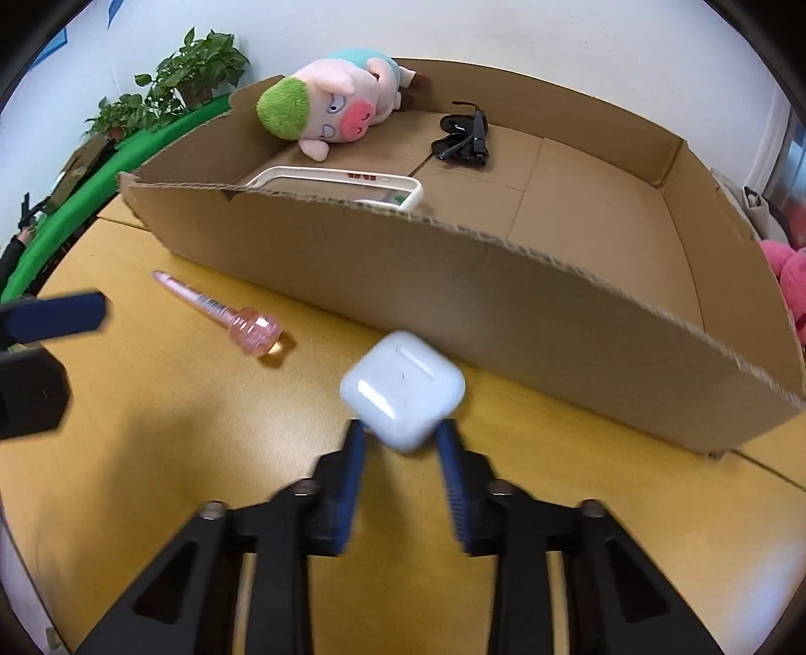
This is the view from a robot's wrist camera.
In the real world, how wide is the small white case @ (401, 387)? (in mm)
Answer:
Looks like 41 millimetres.
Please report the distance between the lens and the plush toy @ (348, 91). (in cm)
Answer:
Maybe 18.0 centimetres.
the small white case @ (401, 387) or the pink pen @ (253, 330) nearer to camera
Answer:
Pretty sure it's the small white case.
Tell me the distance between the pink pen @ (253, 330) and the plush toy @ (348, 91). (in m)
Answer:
0.199 metres or so.
